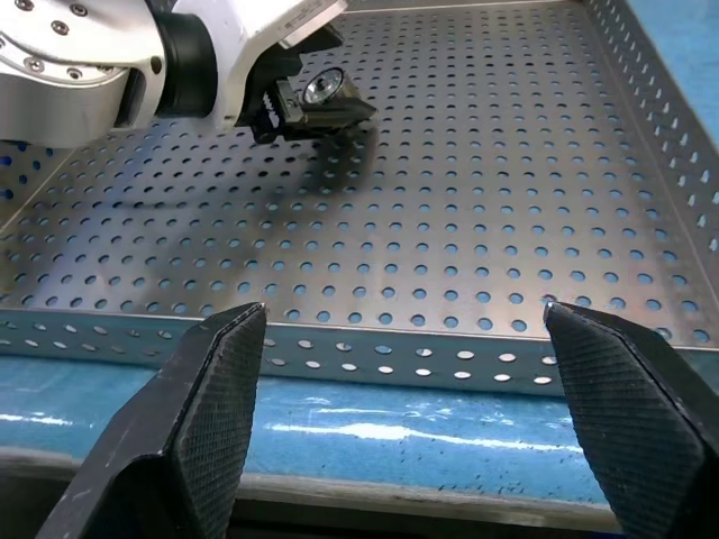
the point at (504,329) range from camera ... 19.5 cm.
the point at (116,126) or the point at (260,120) farther away ... The point at (260,120).
depth order the point at (344,478) vs the point at (103,390) - farther ... The point at (103,390).
the point at (378,209) behind the point at (105,17) (depth) ... 7.9 cm.
